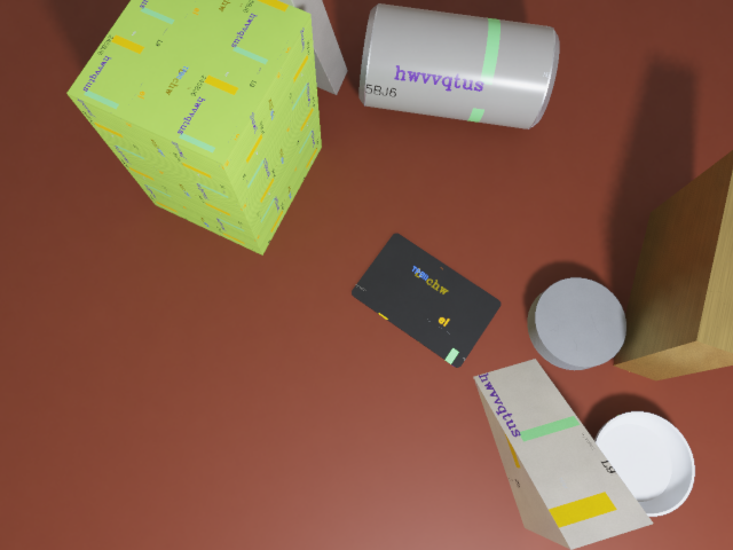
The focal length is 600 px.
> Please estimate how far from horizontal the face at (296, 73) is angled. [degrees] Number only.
90
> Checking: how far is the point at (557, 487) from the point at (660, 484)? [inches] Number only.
3.8
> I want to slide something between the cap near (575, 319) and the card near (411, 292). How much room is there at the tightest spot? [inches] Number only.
0.7
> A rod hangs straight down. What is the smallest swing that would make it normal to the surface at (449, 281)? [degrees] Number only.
0
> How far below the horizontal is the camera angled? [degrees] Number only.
74
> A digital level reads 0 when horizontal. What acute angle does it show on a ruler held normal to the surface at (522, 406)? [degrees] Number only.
50
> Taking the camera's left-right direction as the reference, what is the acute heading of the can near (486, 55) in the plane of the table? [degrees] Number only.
9
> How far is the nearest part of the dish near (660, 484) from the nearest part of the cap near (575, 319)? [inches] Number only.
1.2
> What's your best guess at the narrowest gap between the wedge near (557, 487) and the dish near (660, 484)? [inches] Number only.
0.2
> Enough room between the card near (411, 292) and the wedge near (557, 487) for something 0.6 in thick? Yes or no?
no
